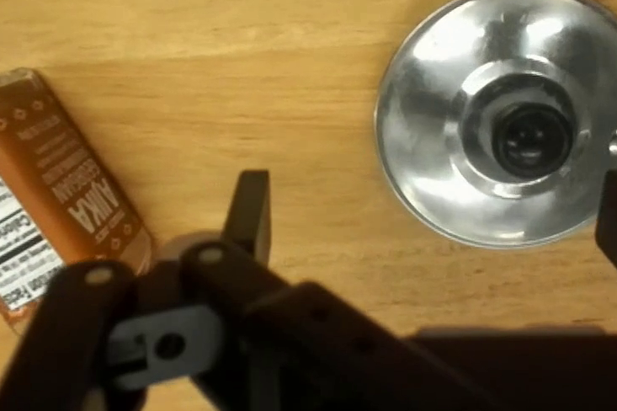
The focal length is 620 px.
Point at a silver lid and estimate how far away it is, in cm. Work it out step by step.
Location: (515, 109)
Edge pixels: (418, 216), (607, 10)
Apparent size = √((607 - 418)² + (216 - 10)²) = 280 px
Physical size ≈ 9.3 cm
Depth = focal length · physical size / apparent size = 620 · 9.3 / 280 = 20.6 cm
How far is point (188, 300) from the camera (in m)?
0.109
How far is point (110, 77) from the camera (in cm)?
22.8
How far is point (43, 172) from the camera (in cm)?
20.3
